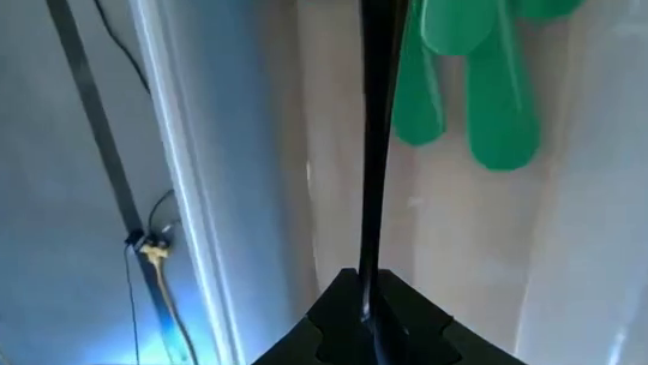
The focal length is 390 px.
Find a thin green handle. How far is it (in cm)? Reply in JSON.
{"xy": [504, 127], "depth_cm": 12.3}
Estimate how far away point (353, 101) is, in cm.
13.5
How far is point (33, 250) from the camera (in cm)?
150.6
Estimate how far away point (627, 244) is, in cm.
13.1
